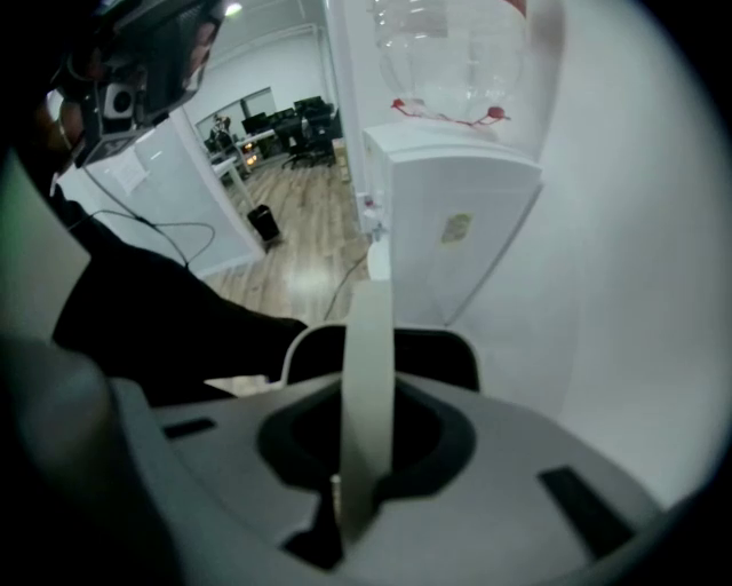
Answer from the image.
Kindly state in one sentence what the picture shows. The picture shows a close view over a grey gripper-like device towards a white water dispenser, with an office-like room visible behind it.
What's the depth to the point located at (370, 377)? roughly 0.09m
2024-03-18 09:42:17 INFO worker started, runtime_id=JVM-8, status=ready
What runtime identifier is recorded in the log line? JVM-8
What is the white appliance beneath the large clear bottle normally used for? Dispensing drinking water.
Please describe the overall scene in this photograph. The photograph is a wide-angle view with dark, rounded edges, showing a grey device with a pale strip rising from its centre in the foreground. Beyond it stands a white water dispenser with a large clear bottle on top, next to a white wall. In the background, a room with a wood-look floor contains desks, dark chairs and monitors.
